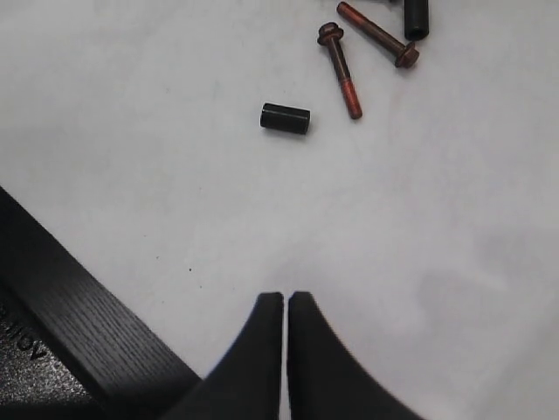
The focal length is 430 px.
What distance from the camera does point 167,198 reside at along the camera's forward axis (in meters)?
0.31

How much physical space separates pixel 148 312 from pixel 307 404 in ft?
0.83

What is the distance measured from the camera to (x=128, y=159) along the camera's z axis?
12.68 inches

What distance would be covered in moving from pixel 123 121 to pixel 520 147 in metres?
0.29

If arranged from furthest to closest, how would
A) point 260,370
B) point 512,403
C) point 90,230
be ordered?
point 90,230 > point 512,403 > point 260,370

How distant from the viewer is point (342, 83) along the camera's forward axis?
317 mm

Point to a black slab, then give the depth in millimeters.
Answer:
(79,325), 294 millimeters

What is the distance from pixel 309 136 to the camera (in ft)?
1.04

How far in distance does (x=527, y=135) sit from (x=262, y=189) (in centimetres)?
19.5

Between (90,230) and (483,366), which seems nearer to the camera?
(483,366)

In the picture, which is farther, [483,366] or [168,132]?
[168,132]

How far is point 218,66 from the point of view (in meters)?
0.34

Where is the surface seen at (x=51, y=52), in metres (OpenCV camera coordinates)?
(-0.187, -0.111, 0.345)

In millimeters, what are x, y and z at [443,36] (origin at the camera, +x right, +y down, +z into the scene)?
(123, -118, 329)

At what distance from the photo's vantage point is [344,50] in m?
0.33

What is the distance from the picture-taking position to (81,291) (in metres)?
0.30

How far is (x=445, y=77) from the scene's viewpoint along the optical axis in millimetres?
322

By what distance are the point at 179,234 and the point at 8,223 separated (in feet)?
0.41
